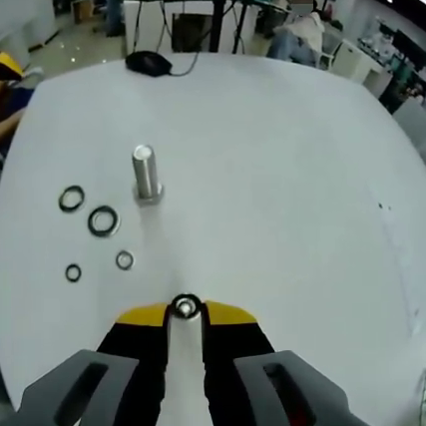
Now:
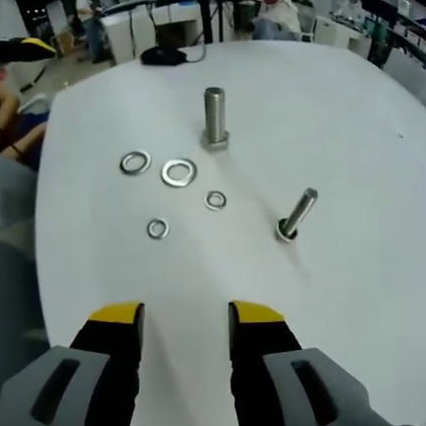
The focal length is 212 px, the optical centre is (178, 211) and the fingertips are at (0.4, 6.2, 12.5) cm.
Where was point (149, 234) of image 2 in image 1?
[66, 277]
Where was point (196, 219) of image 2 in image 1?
[105, 273]
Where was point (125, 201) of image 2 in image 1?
[55, 237]
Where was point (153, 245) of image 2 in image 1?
[67, 286]
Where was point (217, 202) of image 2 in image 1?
[126, 262]
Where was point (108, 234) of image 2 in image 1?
[38, 265]
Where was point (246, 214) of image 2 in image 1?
[153, 277]
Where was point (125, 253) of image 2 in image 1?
[47, 286]
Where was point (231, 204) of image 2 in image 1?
[140, 266]
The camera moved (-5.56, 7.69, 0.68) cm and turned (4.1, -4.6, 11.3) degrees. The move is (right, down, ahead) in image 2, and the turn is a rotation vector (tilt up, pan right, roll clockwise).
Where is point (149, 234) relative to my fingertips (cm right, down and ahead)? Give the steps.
In image 1: (66, 277)
Lens distortion: too large to triangulate
Depth by eye ≈ 18.0 cm
Right of the camera = (x − centre x) × depth / focal length = (149 − 178) × 18.0 / 212 = -2.5 cm
Down from the camera = (y − centre y) × depth / focal length = (234 − 211) × 18.0 / 212 = 2.0 cm
Offset = (right, down, depth) − fingertips = (-2.5, 2.0, 18.0) − (0.4, 6.2, 12.5) = (-2.9, -4.2, 5.5) cm
If I closed now, would that point be between the fingertips? no
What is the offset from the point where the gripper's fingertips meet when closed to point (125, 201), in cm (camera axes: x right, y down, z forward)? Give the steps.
In image 1: (55, 237)
Lens distortion: too large to triangulate
Depth by eye ≈ 20.2 cm
Right of the camera ≈ -5.2 cm
Down from the camera ≈ -1.0 cm
Offset = (right, down, depth) − fingertips = (-5.2, -1.0, 20.2) − (0.4, 6.2, 12.5) = (-5.6, -7.2, 7.7) cm
If I closed now, would that point be between the fingertips? no
